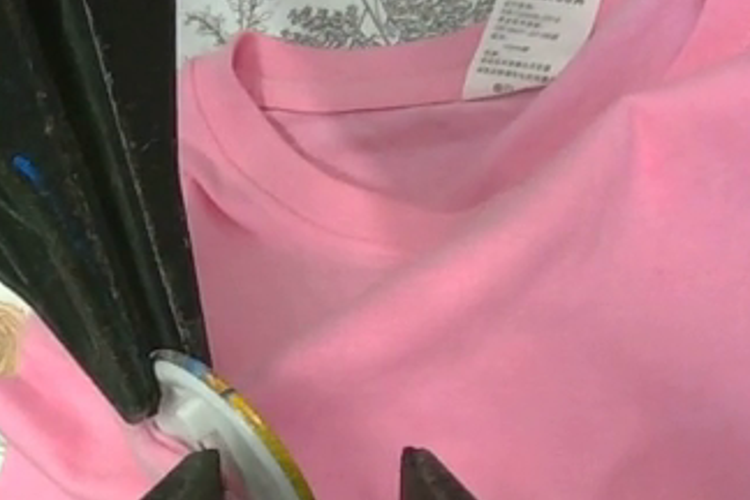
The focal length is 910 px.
> Estimate how much forward motion is left before the fingertips come level with the shirt located at (688, 251). [cm] Return JSON.
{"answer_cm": 9.4}
> How far left/right must the TCP travel to sit in line with the shirt located at (688, 251)? [cm] Return JSON. Use signs: + is left.
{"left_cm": -9.9}
> Sideways distance, fingertips to the brooch located at (251, 454)? [cm] Return JSON. Use signs: + is left.
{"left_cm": 0.9}
